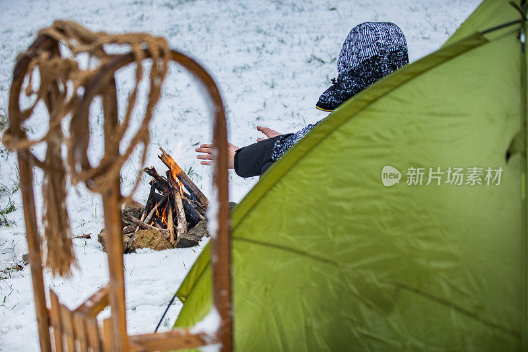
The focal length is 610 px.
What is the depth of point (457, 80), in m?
1.537
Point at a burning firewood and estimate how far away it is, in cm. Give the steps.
Position in the image: (171, 205)
Edge pixels: (167, 240), (175, 162)
Span in pixels = sqrt((175 - 167)^2 + (240 - 162)^2) = 78 px
Actual span ≈ 33.4 cm
Distance from the camera = focal length * actual span / span in pixels = 610 * 33.4 / 78 = 261.2 cm
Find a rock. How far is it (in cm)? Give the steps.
Position in the image: (149, 241)
Edge pixels: (131, 241), (167, 241)
Span in pixels = 167 - 131 = 36 px
Actual span ≈ 15.0 cm
Distance from the camera = focal length * actual span / span in pixels = 610 * 15.0 / 36 = 254.2 cm
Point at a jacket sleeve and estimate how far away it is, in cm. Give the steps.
Position in the image: (254, 158)
Edge pixels: (236, 173), (282, 135)
Span in pixels = sqrt((282 - 236)^2 + (173 - 135)^2) = 60 px
Actual span ≈ 20.5 cm
Distance from the camera = focal length * actual span / span in pixels = 610 * 20.5 / 60 = 208.4 cm
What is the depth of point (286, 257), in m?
1.610
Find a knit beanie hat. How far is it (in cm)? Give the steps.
Position in the image: (365, 61)
Edge pixels: (319, 109), (397, 26)
Span in pixels = sqrt((397 - 319)^2 + (109 - 26)^2) = 114 px
Actual span ≈ 37.0 cm
Distance from the camera = focal length * actual span / span in pixels = 610 * 37.0 / 114 = 198.0 cm
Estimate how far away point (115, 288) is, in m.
1.184
